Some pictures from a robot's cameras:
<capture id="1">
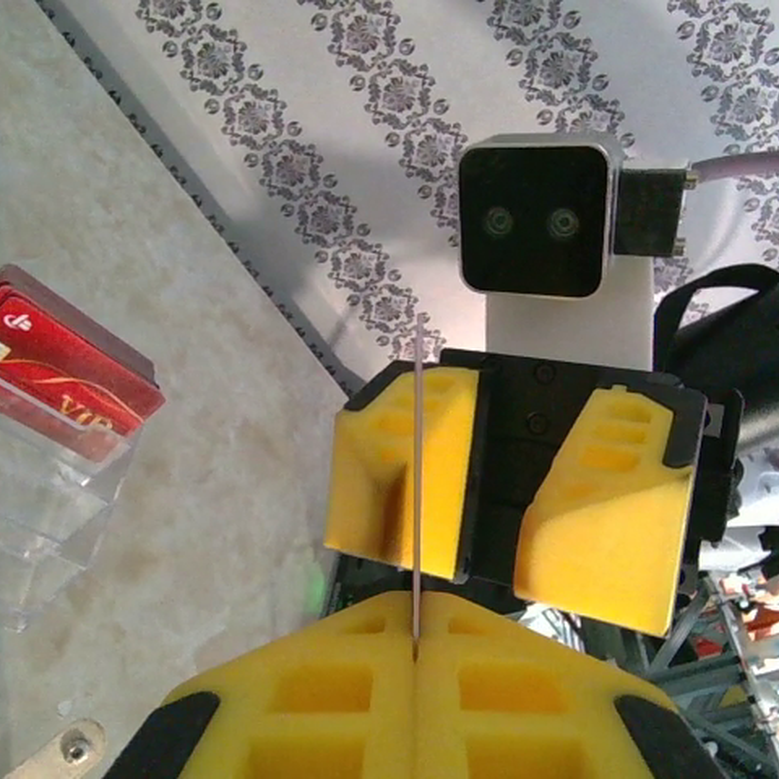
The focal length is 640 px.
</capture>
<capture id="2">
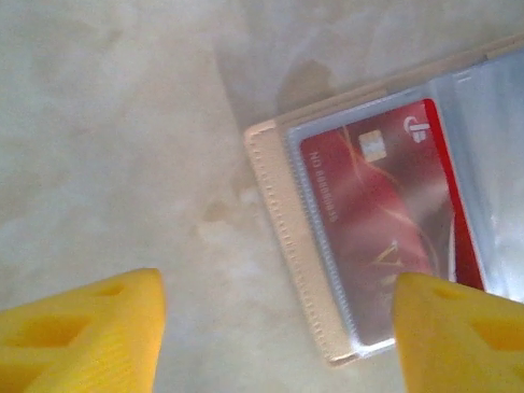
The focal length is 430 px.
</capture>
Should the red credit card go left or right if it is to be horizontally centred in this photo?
left

